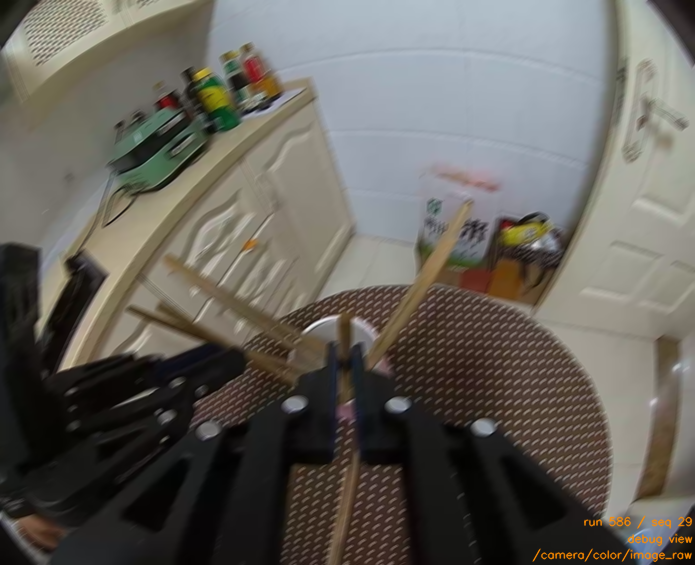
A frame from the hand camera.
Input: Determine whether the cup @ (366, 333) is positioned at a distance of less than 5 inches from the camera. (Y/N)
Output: N.
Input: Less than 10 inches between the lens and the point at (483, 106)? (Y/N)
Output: N.
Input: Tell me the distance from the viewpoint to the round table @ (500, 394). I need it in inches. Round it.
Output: Approx. 10 inches.
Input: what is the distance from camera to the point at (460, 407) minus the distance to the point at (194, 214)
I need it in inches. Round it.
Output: Approx. -12 inches.
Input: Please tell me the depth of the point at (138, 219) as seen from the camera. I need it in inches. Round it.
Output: Approx. 21 inches.
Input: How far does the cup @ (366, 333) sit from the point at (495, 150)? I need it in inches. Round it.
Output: Approx. 31 inches.
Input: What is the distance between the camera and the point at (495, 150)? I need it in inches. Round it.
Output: Approx. 27 inches.
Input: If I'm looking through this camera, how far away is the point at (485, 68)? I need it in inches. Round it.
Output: Approx. 20 inches.
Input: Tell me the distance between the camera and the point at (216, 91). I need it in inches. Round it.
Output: Approx. 24 inches.
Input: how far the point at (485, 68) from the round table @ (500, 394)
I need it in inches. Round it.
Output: Approx. 30 inches.
